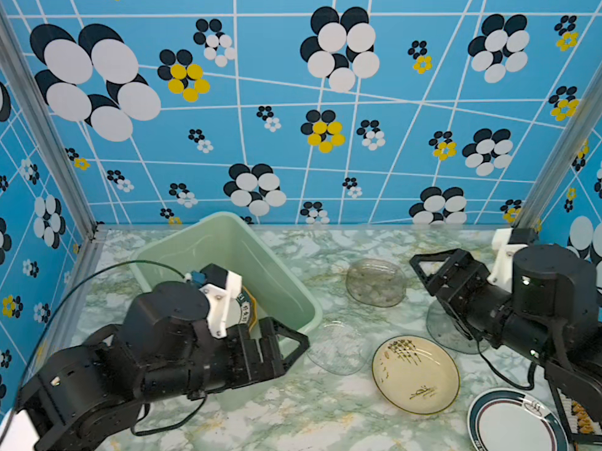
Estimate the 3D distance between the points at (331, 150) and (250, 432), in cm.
67.4
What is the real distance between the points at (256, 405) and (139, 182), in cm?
63.3
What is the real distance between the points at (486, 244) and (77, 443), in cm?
109.1
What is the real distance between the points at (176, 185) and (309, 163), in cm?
34.7
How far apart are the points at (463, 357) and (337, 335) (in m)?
0.27
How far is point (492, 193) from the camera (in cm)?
118.5
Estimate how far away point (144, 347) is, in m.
0.40
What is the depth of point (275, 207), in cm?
123.1
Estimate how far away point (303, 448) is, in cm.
86.3
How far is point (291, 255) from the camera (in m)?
1.17
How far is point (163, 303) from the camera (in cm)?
40.5
